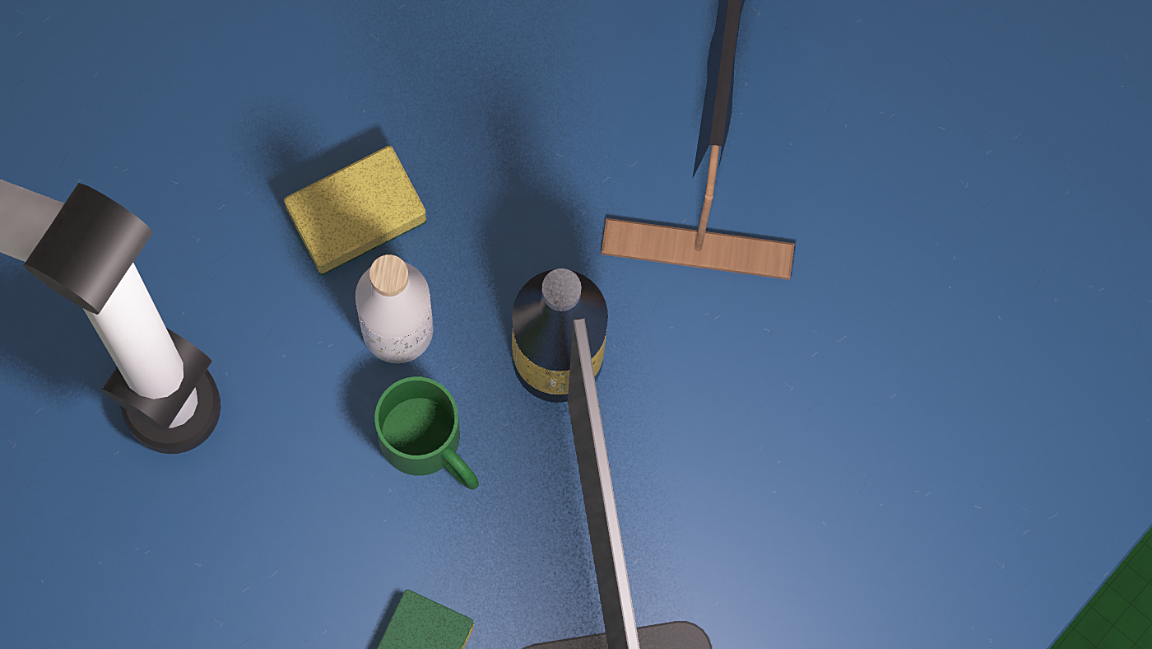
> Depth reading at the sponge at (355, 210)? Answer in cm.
336
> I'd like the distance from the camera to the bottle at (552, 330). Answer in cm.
315
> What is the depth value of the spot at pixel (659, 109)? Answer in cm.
342
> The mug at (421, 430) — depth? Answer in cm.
336
